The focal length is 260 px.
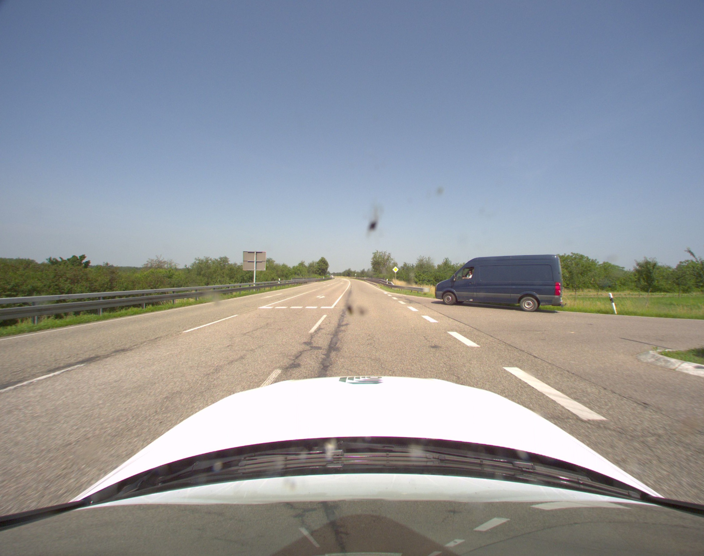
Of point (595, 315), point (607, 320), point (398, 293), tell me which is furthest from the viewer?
point (398, 293)

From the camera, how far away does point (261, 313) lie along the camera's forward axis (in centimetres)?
1025

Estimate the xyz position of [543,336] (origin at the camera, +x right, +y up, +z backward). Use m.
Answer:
(4.57, -1.45, -6.45)

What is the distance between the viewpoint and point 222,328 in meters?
7.24

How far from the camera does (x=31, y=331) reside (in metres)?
7.17

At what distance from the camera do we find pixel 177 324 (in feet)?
26.6

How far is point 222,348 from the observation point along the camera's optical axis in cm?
533

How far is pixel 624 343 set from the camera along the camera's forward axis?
18.9 ft

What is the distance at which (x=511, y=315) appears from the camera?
31.9ft

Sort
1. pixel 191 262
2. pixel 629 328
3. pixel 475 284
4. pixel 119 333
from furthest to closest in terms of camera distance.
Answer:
1. pixel 191 262
2. pixel 475 284
3. pixel 629 328
4. pixel 119 333

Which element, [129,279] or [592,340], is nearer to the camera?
[592,340]

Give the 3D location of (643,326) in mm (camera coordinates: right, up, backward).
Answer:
(8678, -1500, -7985)

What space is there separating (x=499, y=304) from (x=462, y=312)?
4853mm

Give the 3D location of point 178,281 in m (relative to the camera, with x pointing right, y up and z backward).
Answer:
(-45.63, -1.30, -67.52)

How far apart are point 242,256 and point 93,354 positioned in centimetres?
2462

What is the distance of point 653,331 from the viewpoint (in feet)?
23.8

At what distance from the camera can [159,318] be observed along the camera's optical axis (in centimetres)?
907

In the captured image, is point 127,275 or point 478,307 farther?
point 127,275

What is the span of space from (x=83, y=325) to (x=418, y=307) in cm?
1179

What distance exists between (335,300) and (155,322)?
8.36 metres

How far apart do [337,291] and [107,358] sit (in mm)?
17755

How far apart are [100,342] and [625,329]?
1333cm
